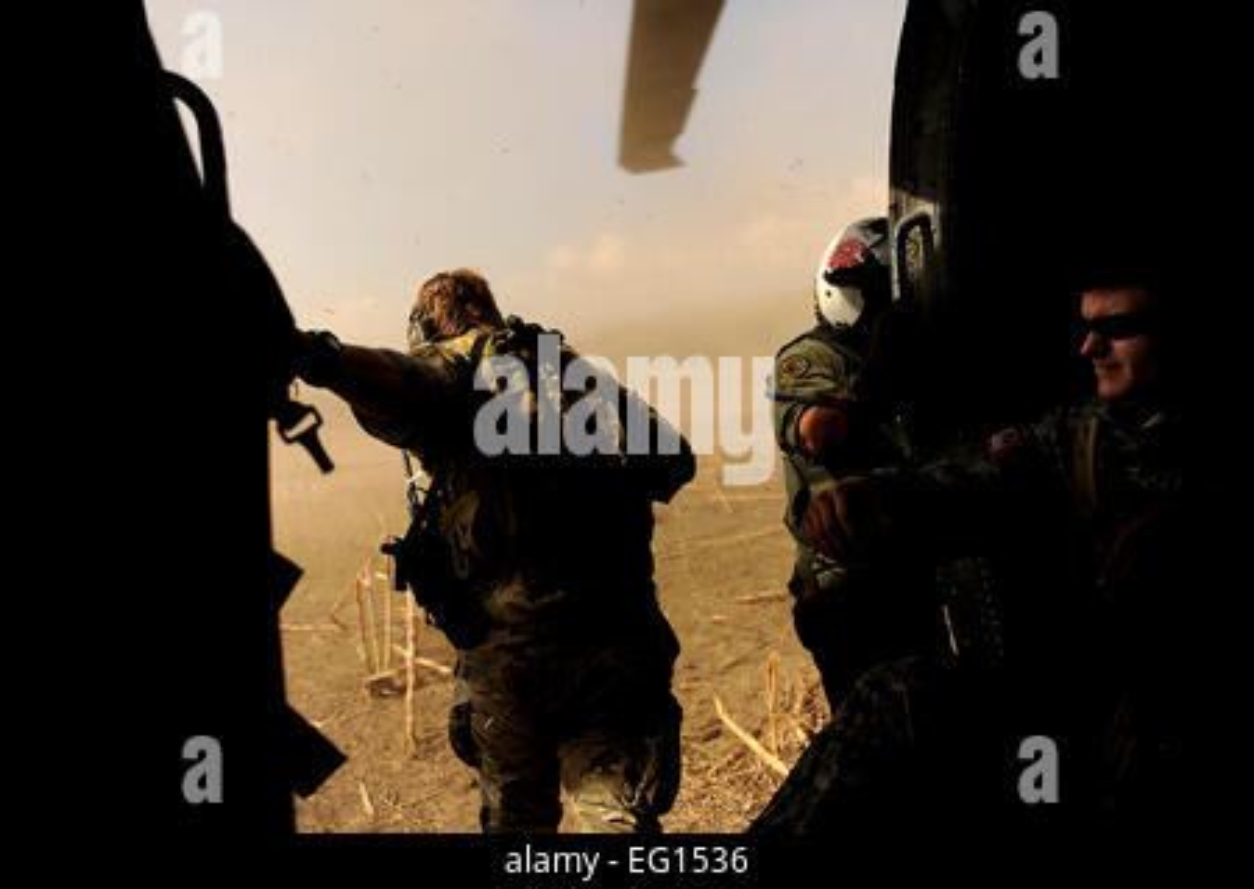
Could a parallel gripper set to 1 foot close around the combat helmet near x=854, y=274?
Yep
Measure the combat helmet near x=854, y=274 for me, longest side.
1.1 feet end to end.
How much distance separates the camera from the soldier in camouflage uniform near x=528, y=572?
Maybe 5.9 feet.
